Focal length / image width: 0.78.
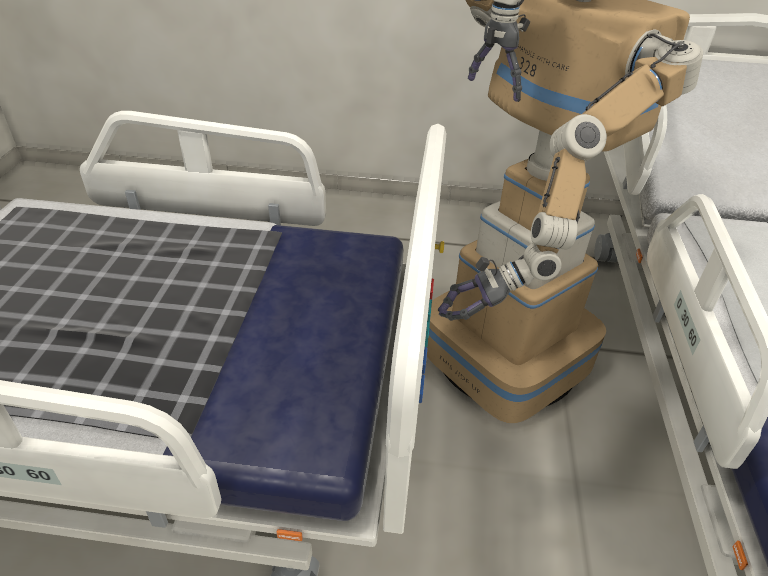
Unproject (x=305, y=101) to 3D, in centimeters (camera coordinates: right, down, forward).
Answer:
(-37.5, -89.2, 287.2)

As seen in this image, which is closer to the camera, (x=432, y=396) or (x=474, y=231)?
(x=432, y=396)

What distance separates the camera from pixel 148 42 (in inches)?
109.60

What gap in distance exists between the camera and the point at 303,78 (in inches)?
110.27

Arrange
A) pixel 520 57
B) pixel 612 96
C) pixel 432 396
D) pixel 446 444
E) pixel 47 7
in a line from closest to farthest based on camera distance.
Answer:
pixel 612 96 < pixel 520 57 < pixel 446 444 < pixel 432 396 < pixel 47 7

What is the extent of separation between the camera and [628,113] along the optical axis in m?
1.26

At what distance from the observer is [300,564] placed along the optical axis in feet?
4.74

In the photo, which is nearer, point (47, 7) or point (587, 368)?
point (587, 368)

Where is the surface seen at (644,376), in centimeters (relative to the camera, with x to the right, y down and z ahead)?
(95.6, 32.5, 220.3)

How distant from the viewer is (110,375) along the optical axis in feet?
4.21

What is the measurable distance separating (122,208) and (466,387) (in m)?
1.25

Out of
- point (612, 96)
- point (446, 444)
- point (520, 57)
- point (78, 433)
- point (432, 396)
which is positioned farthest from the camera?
point (432, 396)

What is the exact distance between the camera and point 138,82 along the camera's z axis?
291.7 centimetres

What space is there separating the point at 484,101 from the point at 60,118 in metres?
2.16

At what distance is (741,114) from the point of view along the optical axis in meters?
2.12

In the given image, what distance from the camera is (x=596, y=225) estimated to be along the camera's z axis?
9.722 ft

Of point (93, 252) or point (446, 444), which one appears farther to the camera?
point (446, 444)

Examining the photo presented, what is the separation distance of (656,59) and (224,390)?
3.811ft

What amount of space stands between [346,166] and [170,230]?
1500 millimetres

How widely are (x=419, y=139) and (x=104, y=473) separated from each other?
2260mm

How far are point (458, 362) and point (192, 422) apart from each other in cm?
106.9

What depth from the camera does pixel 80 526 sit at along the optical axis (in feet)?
4.86

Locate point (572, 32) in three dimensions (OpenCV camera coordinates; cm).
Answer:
(44.4, -60.2, 141.5)
